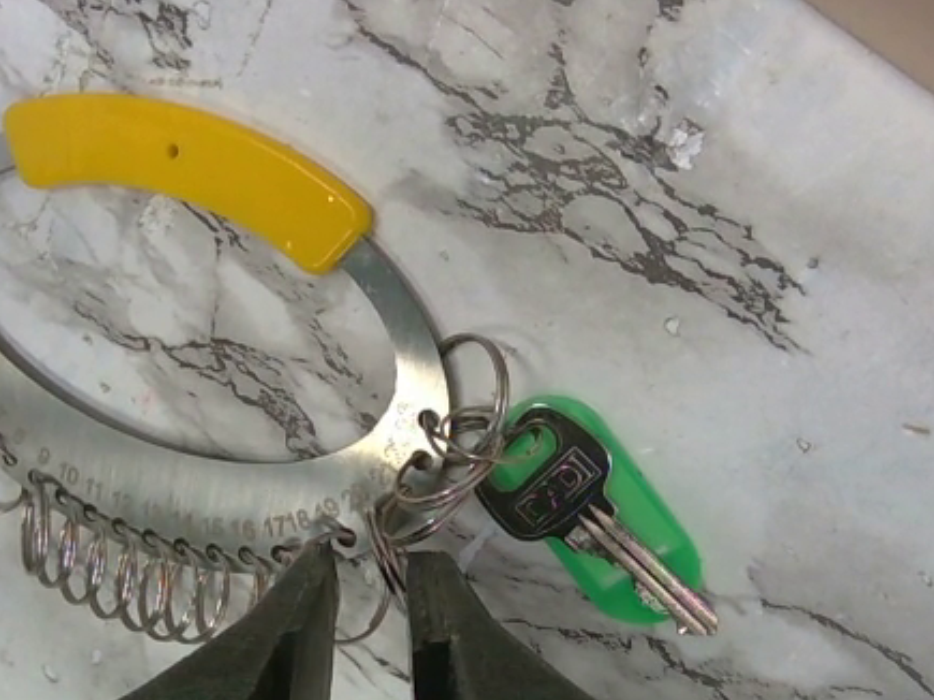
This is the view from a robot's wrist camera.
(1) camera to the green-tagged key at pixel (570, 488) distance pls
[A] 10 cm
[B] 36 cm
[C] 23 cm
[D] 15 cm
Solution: [D] 15 cm
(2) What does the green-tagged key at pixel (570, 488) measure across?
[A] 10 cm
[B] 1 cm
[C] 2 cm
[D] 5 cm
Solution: [C] 2 cm
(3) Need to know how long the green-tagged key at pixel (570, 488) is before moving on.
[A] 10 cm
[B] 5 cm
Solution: [B] 5 cm
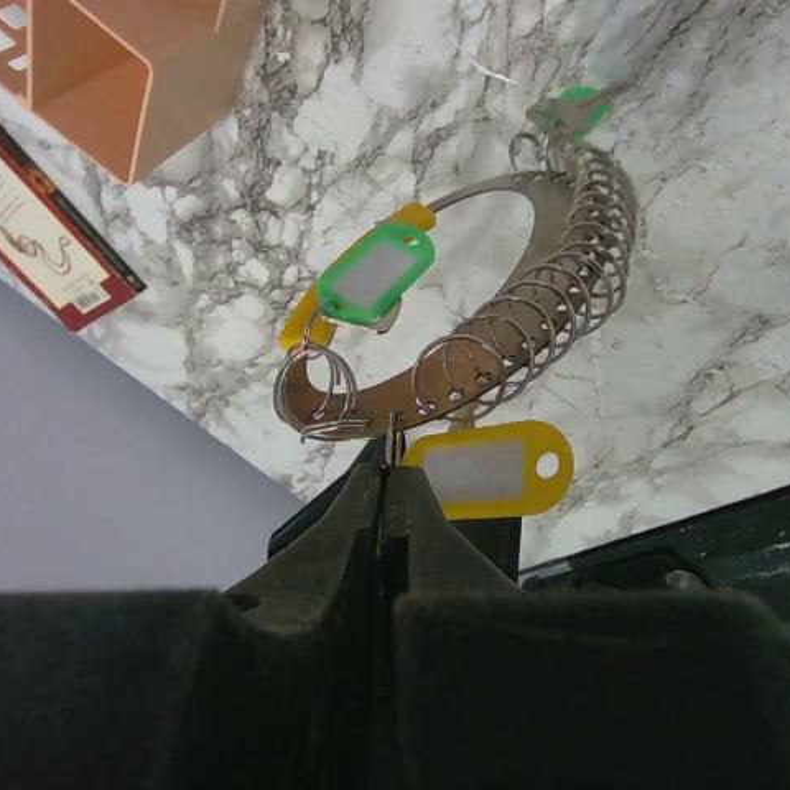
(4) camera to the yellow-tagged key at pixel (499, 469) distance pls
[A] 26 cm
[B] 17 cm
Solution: [B] 17 cm
